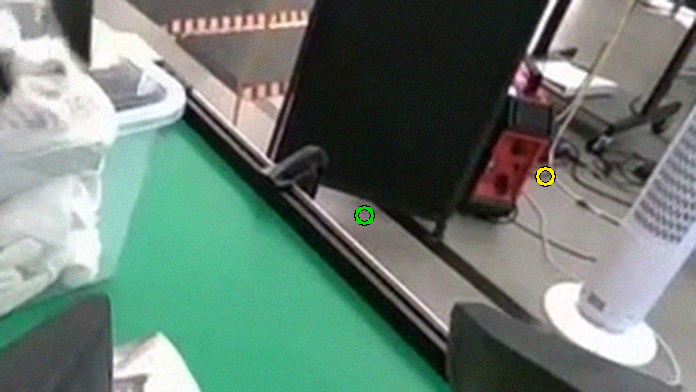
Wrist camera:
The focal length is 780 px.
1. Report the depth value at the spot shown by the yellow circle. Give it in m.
Estimated at 2.89 m.
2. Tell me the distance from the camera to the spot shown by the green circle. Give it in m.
Its depth is about 2.31 m.
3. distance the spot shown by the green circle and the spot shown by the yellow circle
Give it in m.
approx 0.87 m
